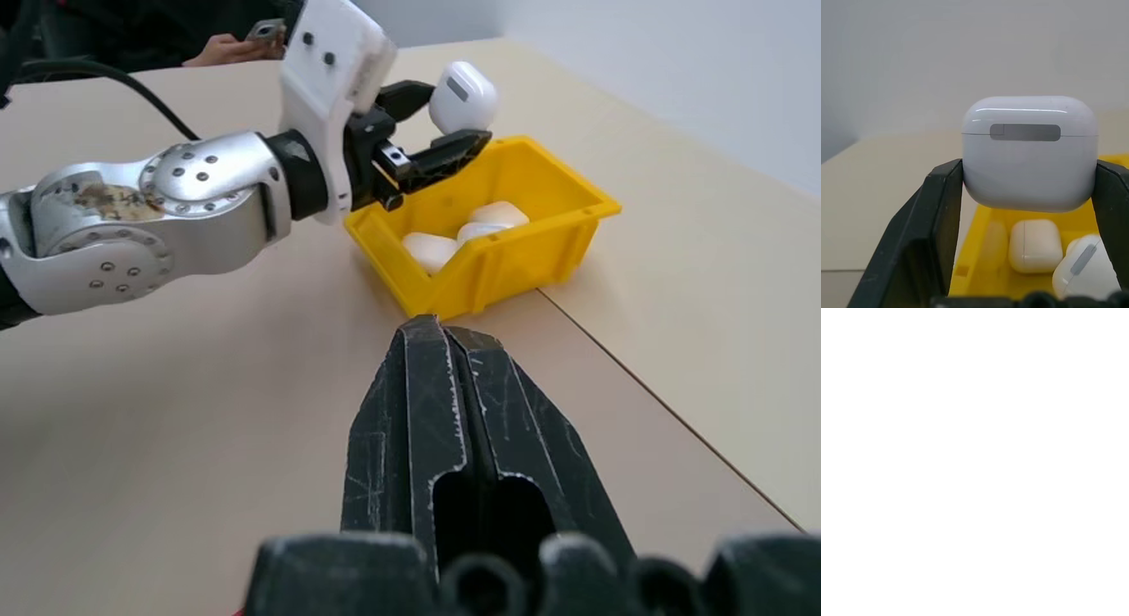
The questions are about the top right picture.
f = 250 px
### How wide does the hand have to open to take the white case located at column 1029, row 152?
1.9 inches

